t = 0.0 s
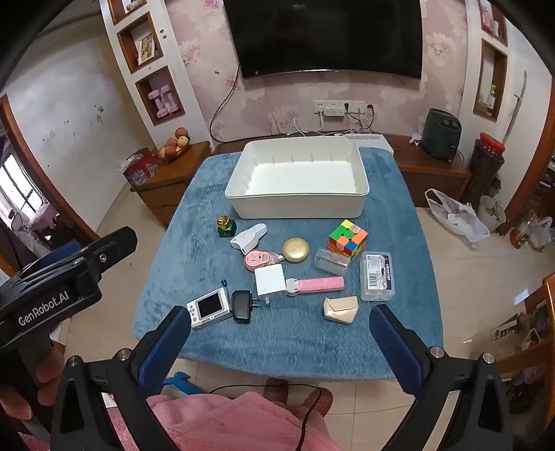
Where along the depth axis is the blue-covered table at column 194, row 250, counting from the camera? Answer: That's 48 cm.
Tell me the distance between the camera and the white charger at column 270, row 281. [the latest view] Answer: About 38 cm.
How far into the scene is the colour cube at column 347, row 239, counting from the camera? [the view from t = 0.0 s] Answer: It's about 37 cm away.
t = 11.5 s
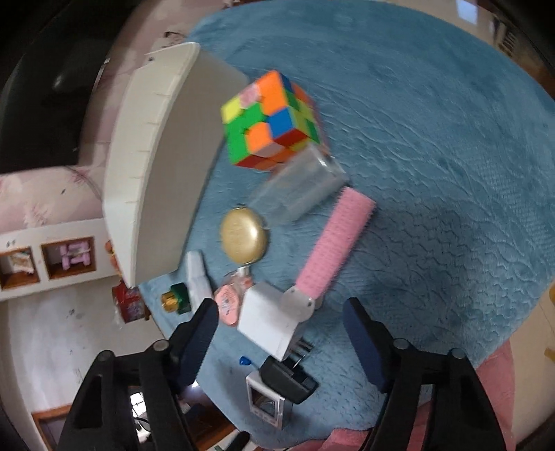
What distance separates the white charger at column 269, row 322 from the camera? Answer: Its depth is about 17 cm.
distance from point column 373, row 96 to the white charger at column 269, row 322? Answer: Around 19 cm, point to point.
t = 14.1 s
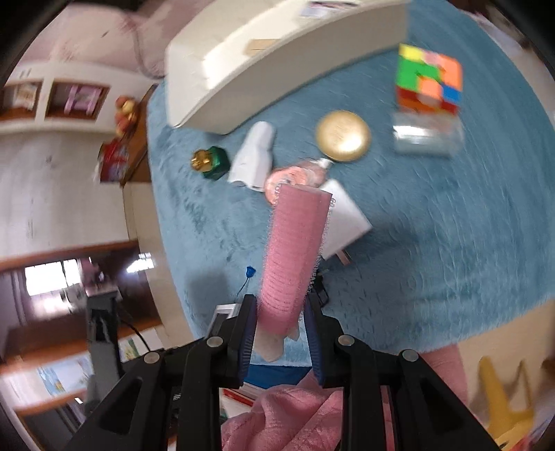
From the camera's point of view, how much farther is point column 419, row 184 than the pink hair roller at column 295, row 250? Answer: 6 cm more distance.
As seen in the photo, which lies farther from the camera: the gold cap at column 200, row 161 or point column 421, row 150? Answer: Probably the gold cap at column 200, row 161.
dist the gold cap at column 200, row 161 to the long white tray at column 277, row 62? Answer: Around 15 cm.
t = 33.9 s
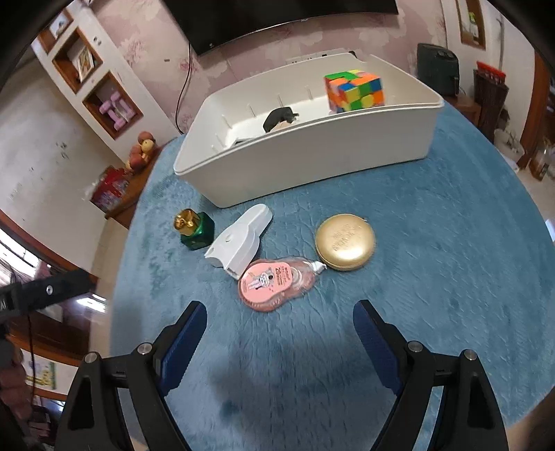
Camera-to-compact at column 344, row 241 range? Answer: 17 cm.
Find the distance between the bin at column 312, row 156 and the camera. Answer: That's 20 cm.
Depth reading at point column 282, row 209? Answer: 23 cm, roughly.
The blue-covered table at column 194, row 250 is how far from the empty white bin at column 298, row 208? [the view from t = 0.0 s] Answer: 26 cm or so.
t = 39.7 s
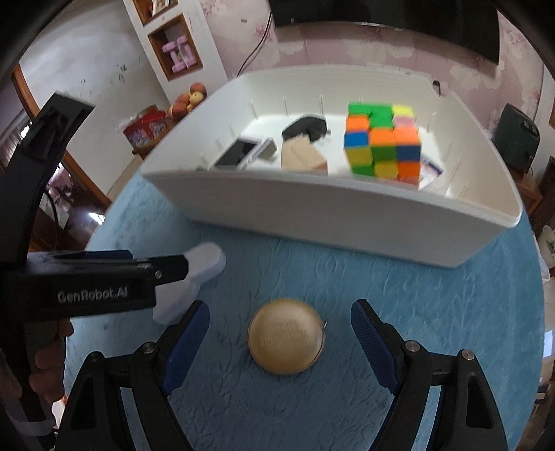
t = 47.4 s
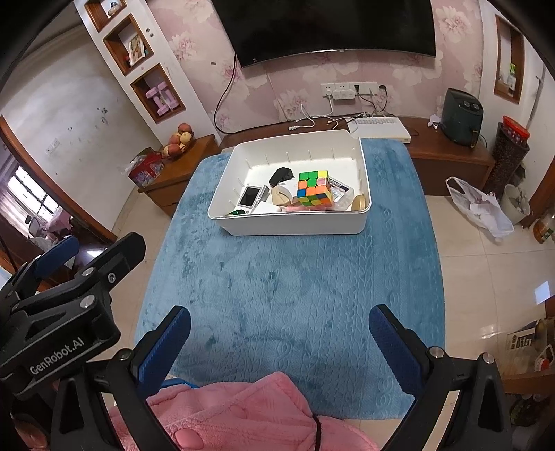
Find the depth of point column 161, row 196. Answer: Somewhere near 119 cm.
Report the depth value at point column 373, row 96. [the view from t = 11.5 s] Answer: About 12 cm.
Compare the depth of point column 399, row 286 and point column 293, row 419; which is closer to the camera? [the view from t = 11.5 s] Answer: That would be point column 399, row 286.
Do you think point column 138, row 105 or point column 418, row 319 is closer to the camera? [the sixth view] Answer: It looks like point column 418, row 319 is nearer.
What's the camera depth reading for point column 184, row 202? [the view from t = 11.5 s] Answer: 22 cm from the camera.
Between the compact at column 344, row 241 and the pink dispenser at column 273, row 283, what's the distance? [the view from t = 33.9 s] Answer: Roughly 7 cm.
